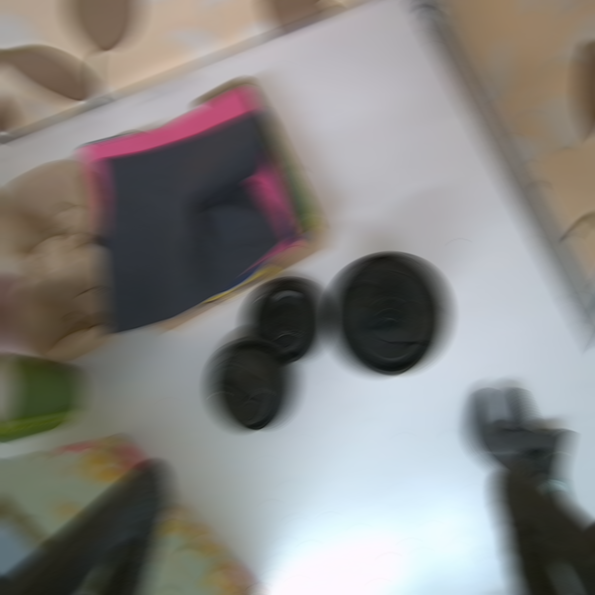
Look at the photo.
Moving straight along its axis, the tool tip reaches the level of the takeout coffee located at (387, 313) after 15cm.
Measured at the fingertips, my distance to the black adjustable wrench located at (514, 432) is 29cm.
